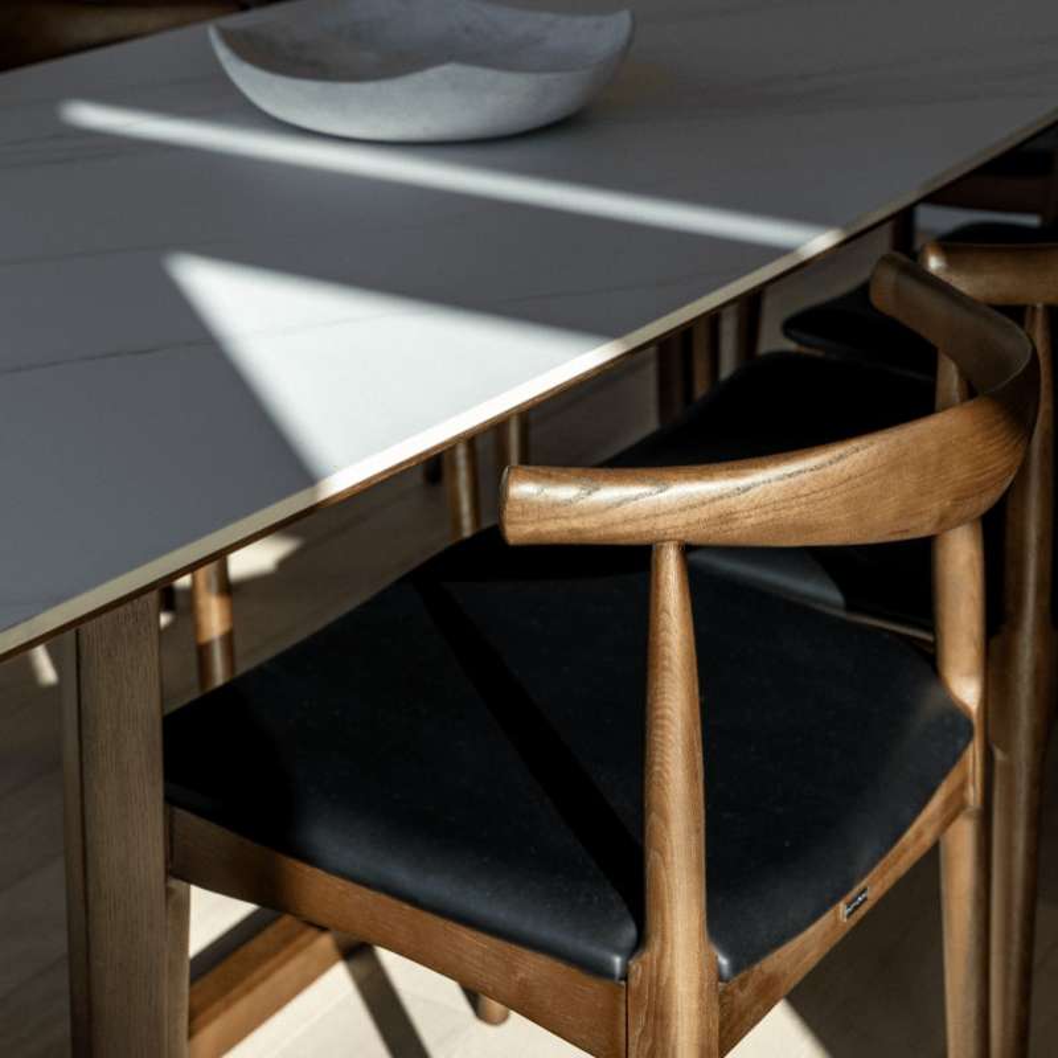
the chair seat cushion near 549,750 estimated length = 1.8 ft
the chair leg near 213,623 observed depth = 9.0 ft
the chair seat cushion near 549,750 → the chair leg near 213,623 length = 2.9 ft
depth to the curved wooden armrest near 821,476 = 5.5 ft
